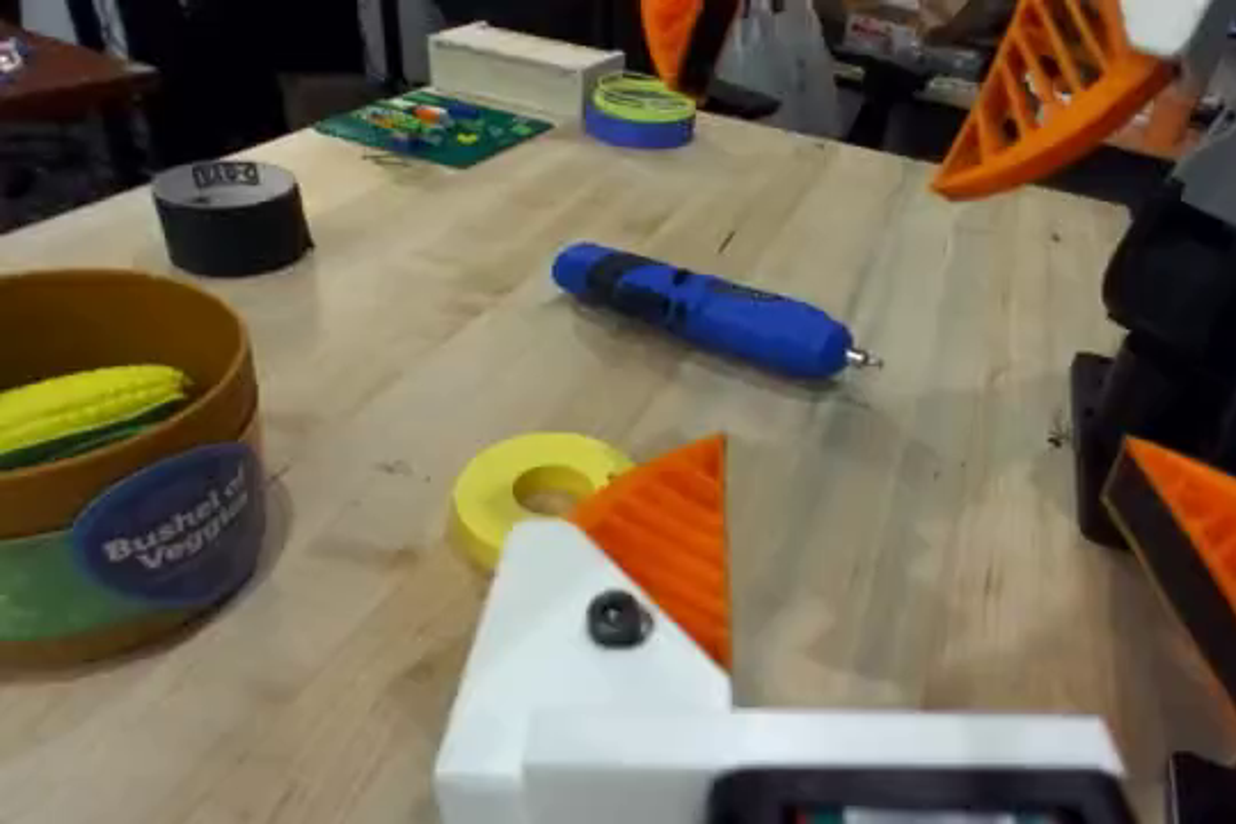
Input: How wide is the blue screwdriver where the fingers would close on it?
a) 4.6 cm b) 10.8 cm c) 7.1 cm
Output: a
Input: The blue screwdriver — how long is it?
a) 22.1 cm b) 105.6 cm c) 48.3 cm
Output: a
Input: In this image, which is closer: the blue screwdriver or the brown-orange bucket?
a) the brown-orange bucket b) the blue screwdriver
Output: a
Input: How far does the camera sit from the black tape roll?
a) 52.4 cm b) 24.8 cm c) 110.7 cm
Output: a
